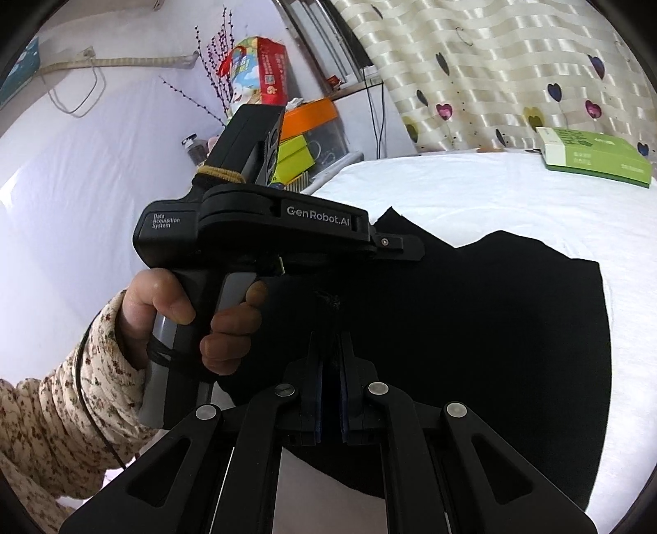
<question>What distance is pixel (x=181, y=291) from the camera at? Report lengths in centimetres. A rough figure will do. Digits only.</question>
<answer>11</answer>
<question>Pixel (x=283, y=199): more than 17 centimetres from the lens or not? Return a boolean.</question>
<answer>False</answer>
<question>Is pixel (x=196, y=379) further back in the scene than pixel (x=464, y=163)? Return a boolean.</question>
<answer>False</answer>
